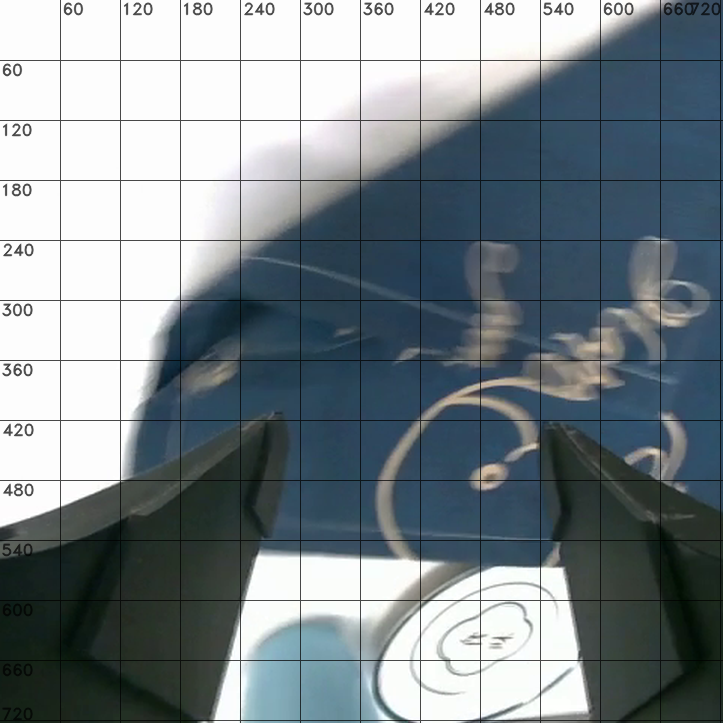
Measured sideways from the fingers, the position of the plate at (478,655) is 4 centimetres to the right.
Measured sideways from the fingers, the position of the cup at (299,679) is 7 centimetres to the left.
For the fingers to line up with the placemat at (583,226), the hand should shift 8 centimetres to the right.
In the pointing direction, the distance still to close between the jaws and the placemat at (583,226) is 16 centimetres.
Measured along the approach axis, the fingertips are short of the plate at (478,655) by 3 centimetres.
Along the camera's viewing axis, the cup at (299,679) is 33 centimetres out.
